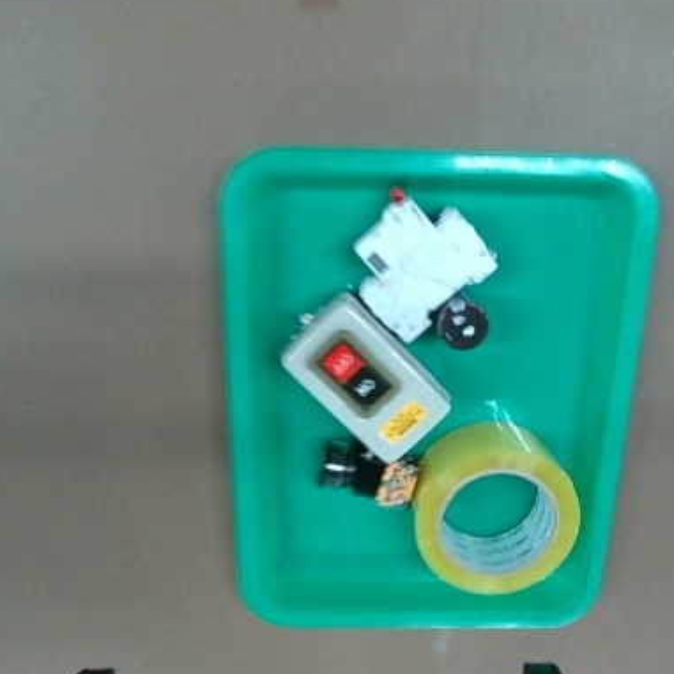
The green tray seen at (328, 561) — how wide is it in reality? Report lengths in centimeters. 26.4 centimeters
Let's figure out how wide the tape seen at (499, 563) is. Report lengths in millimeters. 110 millimeters
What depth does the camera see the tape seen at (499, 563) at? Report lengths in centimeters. 48.4 centimeters
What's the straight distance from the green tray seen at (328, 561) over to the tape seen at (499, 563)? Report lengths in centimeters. 12.8 centimeters
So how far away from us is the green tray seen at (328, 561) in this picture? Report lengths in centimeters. 52.0 centimeters
